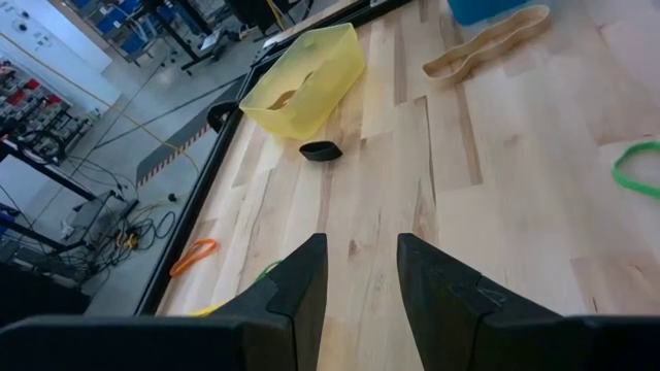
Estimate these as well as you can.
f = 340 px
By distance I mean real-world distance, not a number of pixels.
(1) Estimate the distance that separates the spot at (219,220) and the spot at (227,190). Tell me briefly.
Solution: approx 57 millimetres
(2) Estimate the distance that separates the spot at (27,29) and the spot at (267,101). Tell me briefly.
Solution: approx 5526 millimetres
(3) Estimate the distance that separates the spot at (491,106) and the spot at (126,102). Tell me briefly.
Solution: approx 5911 millimetres
